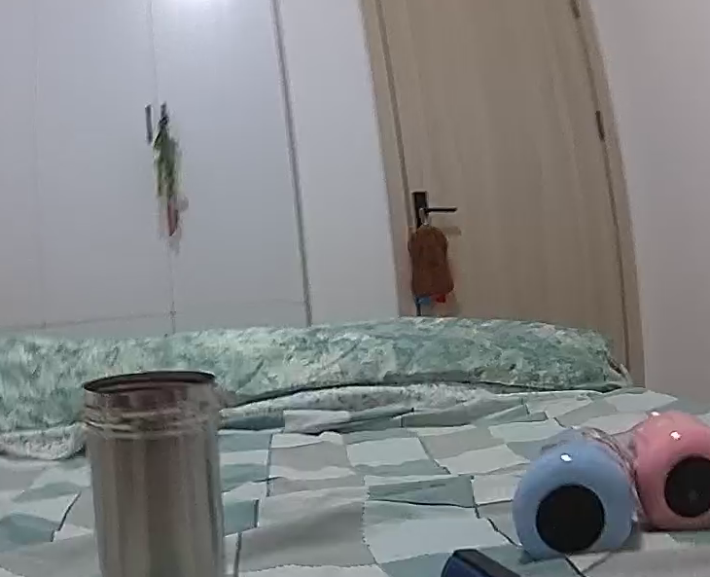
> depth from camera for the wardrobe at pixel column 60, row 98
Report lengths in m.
2.29 meters
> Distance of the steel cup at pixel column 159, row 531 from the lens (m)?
0.30 meters
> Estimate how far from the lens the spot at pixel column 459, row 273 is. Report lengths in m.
2.48 meters
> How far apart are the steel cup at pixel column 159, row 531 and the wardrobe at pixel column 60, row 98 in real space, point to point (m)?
2.32 meters
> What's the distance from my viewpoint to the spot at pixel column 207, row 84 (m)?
2.38 meters
